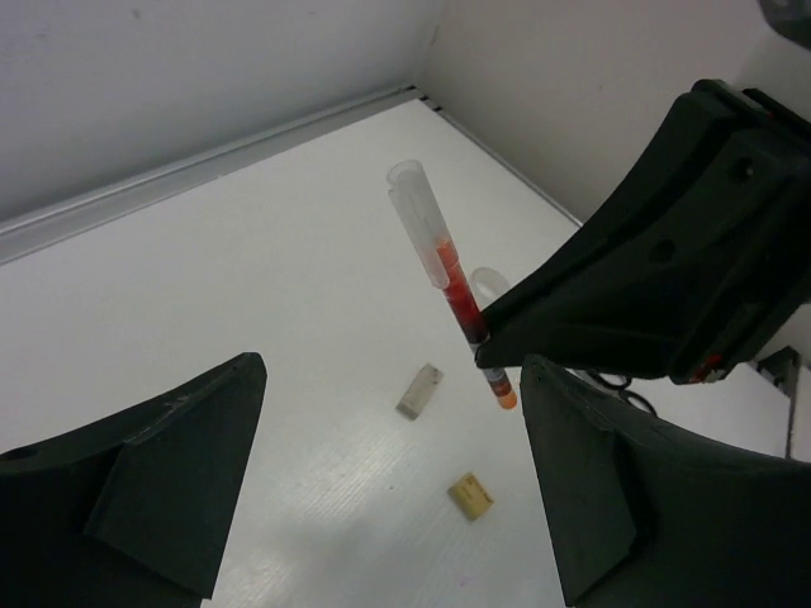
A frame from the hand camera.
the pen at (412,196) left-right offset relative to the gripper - right by 0.7cm
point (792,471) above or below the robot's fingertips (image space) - below
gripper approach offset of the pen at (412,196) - 3.8cm
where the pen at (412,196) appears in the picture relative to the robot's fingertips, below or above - above
